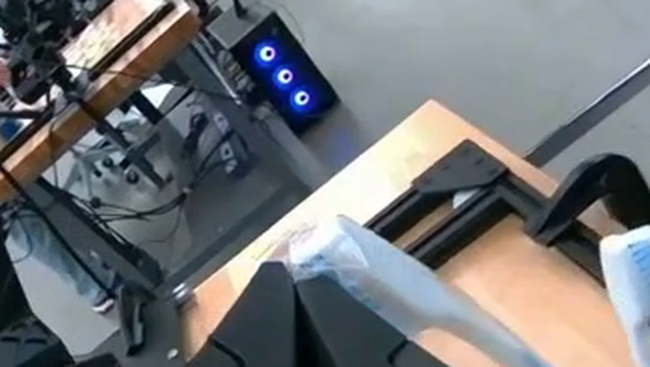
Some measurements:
The depth of pixel (x=379, y=99) is 2.38 m.
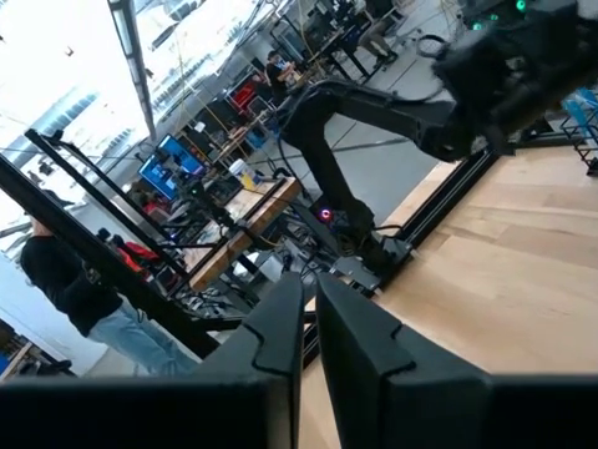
The depth of pixel (x=409, y=281) is 0.79 m.
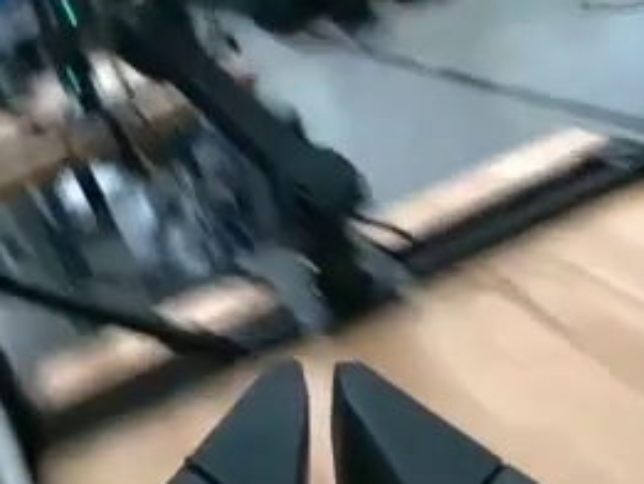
The depth of pixel (x=450, y=55) is 4.38 m.
